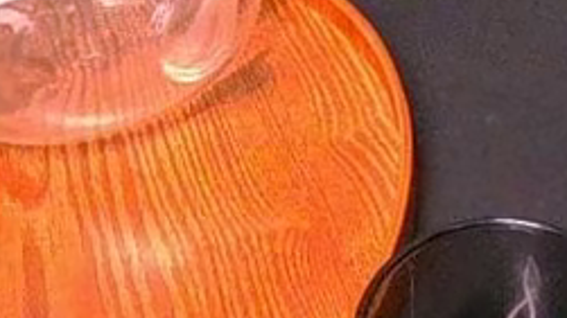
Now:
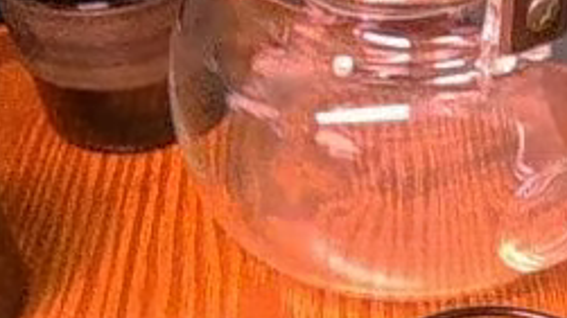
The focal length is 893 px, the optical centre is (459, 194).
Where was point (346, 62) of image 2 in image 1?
out of view
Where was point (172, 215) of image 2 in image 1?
out of view
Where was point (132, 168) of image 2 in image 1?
out of view
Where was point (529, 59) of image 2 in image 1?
out of view
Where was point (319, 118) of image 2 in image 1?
out of view
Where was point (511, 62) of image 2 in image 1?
out of view
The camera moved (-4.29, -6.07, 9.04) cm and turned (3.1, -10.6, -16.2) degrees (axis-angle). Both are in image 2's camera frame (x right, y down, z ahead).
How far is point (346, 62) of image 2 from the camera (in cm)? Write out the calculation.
Match in image 1: out of view, so can't triangulate
Estimated depth ≈ 22.6 cm
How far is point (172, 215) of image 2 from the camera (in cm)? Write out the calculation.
Match in image 1: out of view, so can't triangulate
Estimated depth ≈ 29.0 cm
